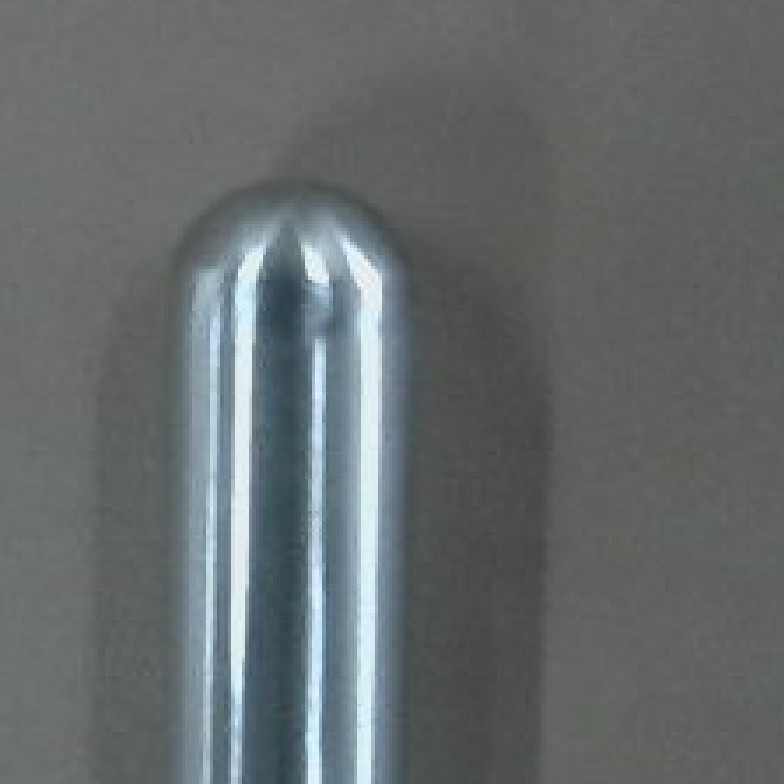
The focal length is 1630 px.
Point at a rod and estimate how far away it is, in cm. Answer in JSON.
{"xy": [288, 274], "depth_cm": 15.5}
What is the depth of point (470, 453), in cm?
16.2
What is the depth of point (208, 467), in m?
0.157
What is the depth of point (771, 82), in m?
0.156
